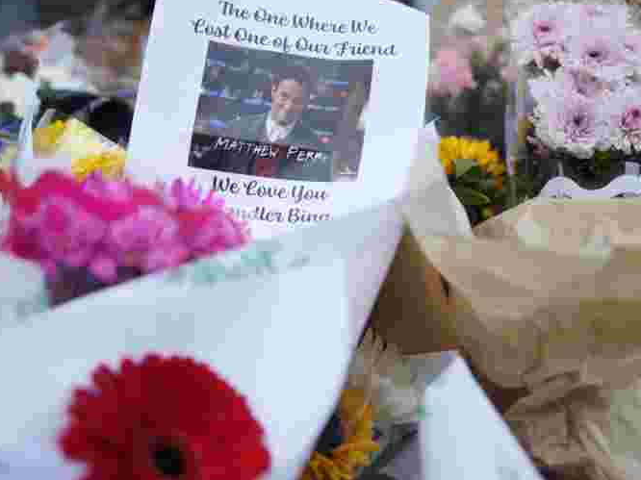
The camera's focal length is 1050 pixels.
| the memorial card at (278, 95) to the crumpled paper at (579, 367) dist | 30 cm |
| depth to the flower bouquet at (592, 90) | 94 cm |
| distance from camera to the surface at (266, 108) | 80 cm |
| closer to camera (the memorial card at (278, 95) vs the crumpled paper at (579, 367)) | the crumpled paper |
| the flower bouquet at (592, 90) → the surface at (76, 239) length | 53 cm |
| the surface at (508, 273) distance from the surface at (266, 108) | 24 cm |
